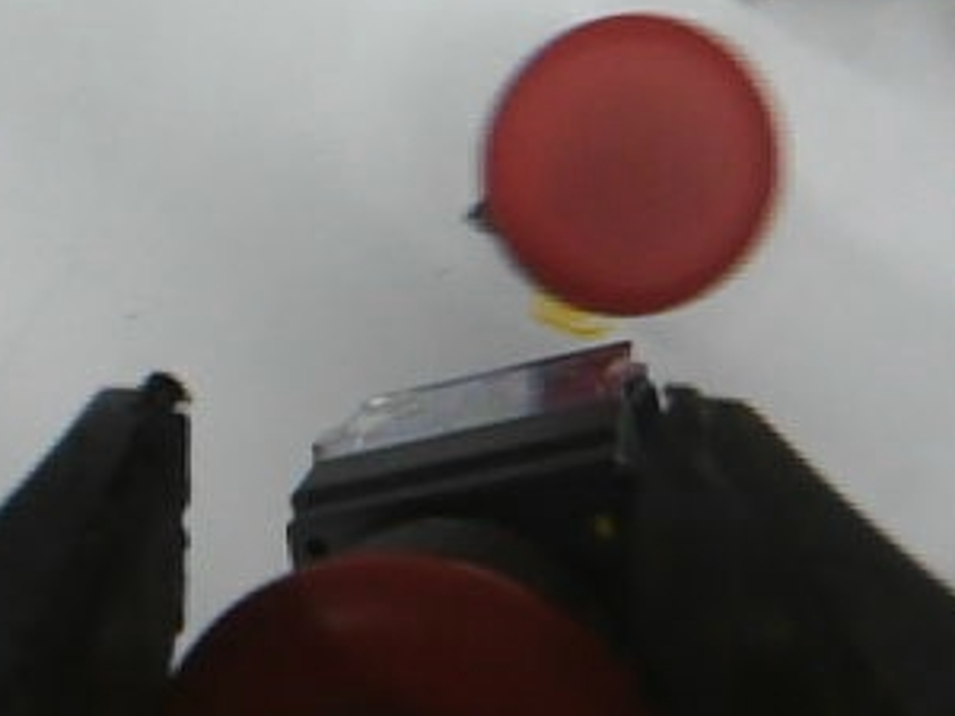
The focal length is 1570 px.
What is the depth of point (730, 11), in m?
0.271
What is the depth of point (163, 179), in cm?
27.4
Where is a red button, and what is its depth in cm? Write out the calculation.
Location: (631, 135)
Opposite edges: (512, 250), (751, 76)
Apparent size = √((751 − 512)² + (250 − 76)²) = 296 px
Real size ≈ 3.7 cm
Distance = focal length × real size / apparent size = 1570 × 3.7 / 296 = 19.6 cm
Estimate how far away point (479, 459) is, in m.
0.120
